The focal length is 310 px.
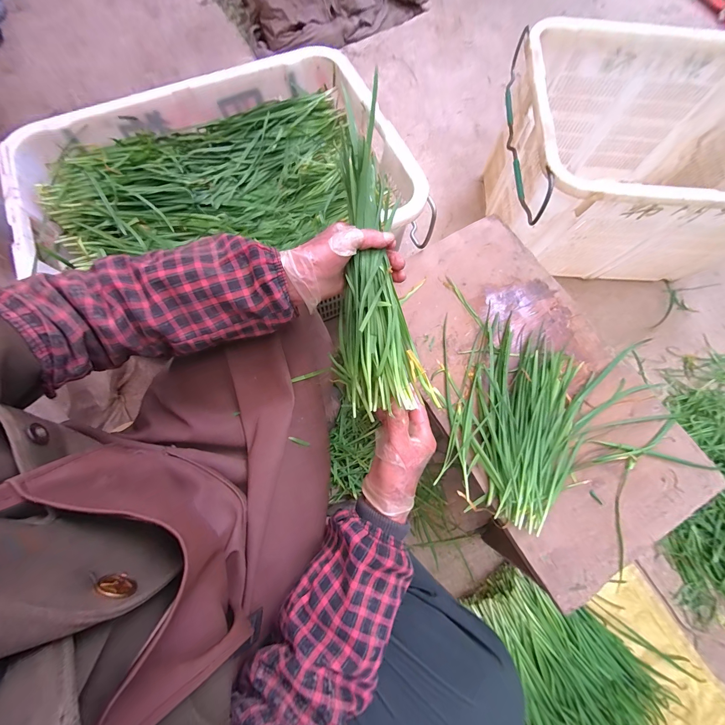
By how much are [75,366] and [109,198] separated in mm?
415

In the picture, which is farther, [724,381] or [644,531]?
[724,381]

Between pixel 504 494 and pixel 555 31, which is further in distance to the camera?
pixel 555 31

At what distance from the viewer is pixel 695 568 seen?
2.271ft

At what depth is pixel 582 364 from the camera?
54.8 cm

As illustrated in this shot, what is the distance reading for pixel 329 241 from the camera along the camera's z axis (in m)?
0.330

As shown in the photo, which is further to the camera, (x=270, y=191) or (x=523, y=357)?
(x=270, y=191)

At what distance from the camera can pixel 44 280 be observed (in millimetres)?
286

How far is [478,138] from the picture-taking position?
3.287ft

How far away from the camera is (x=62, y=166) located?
567 mm

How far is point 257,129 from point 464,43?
0.997 m

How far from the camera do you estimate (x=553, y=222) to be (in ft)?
2.191

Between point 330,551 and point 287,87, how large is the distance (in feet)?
2.834

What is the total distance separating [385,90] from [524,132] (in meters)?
0.611

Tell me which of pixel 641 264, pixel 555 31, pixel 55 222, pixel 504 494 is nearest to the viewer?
pixel 504 494

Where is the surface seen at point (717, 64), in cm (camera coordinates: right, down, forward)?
(81.0, -67.8, 69.8)

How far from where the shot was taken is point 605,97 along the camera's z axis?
2.528ft

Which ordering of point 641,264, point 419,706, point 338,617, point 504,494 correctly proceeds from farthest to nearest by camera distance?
point 641,264, point 504,494, point 419,706, point 338,617

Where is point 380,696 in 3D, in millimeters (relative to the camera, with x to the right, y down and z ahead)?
(20, 372, 341)

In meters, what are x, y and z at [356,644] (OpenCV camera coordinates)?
(-0.006, 0.267, 0.290)

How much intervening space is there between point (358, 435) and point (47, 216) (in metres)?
0.707

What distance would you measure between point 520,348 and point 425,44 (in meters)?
1.244

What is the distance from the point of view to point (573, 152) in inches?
34.97
